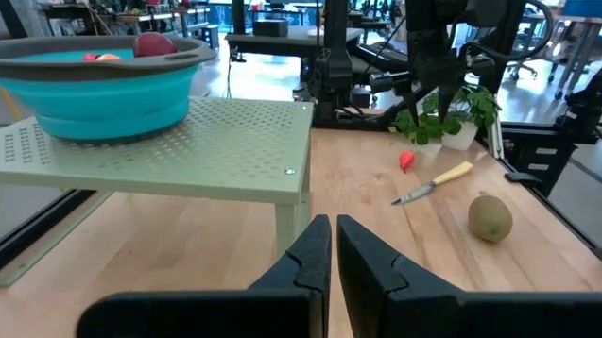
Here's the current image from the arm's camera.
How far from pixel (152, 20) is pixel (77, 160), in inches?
About 190.9 in.
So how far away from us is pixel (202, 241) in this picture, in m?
Around 0.398 m.
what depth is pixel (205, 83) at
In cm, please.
About 373.1 cm.
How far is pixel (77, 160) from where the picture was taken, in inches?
Around 10.2 in.
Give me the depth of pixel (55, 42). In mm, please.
347 mm from the camera.
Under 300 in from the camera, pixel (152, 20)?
Yep
